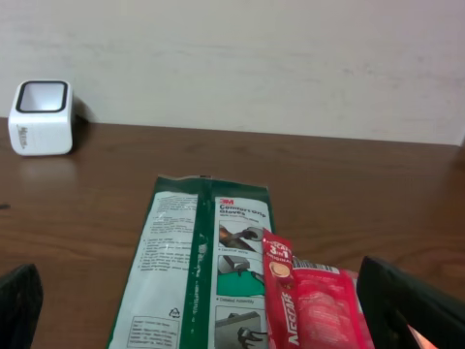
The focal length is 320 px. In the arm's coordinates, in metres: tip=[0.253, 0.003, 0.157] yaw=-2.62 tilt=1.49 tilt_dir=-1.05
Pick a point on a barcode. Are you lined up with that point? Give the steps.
Barcode: at (300, 265)
Where the gripper would land, going straight down: below the image
Offset right in the image ≈ 0.101 m
Offset up in the image ≈ 0.140 m
Image right, in the arm's axes = (cos(yaw), sin(yaw)) = (cos(-2.62), sin(-2.62)) = (-0.867, -0.498)
Image up, in the arm's axes = (-sin(yaw), cos(yaw)) = (0.498, -0.867)
Move = offset right × image right + offset up × image up = 0.101 × (-0.867, -0.498) + 0.140 × (0.498, -0.867) = (-0.018, -0.172) m
Goal = tip + move = (0.253, 0.003) + (-0.018, -0.172) = (0.235, -0.169) m
Length of the move = √((-0.018)² + (-0.172)²) = 0.173 m
Lined up (within 0.02 m)? 0.173 ≥ 0.02, so no
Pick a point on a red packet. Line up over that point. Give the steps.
Red packet: at (281, 316)
Where the gripper would land, going straight down: below the image
Offset right in the image ≈ 0.070 m
Offset up in the image ≈ 0.086 m
Image right, in the arm's axes = (cos(yaw), sin(yaw)) = (cos(-2.62), sin(-2.62)) = (-0.867, -0.498)
Image up, in the arm's axes = (-sin(yaw), cos(yaw)) = (0.498, -0.867)
Move = offset right × image right + offset up × image up = 0.070 × (-0.867, -0.498) + 0.086 × (0.498, -0.867) = (-0.018, -0.109) m
Goal = tip + move = (0.253, 0.003) + (-0.018, -0.109) = (0.235, -0.106) m
Length of the move = √((-0.018)² + (-0.109)²) = 0.110 m
Lined up before moving (within 0.02 m)? 0.110 ≥ 0.02, so no
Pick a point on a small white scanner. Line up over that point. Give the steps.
Small white scanner: at (40, 121)
Where the gripper would land, going straight down: below the image
Offset right in the image ≈ -0.222 m
Offset up in the image ≈ 0.365 m
Image right, in the arm's axes = (cos(yaw), sin(yaw)) = (cos(-2.62), sin(-2.62)) = (-0.867, -0.498)
Image up, in the arm's axes = (-sin(yaw), cos(yaw)) = (0.498, -0.867)
Move = offset right × image right + offset up × image up = -0.222 × (-0.867, -0.498) + 0.365 × (0.498, -0.867) = (0.374, -0.206) m
Goal = tip + move = (0.253, 0.003) + (0.374, -0.206) = (0.627, -0.203) m
Length of the move = √(0.374² + (-0.206)²) = 0.427 m
Lined up before moving (within 0.02 m)? 0.427 ≥ 0.02, so no
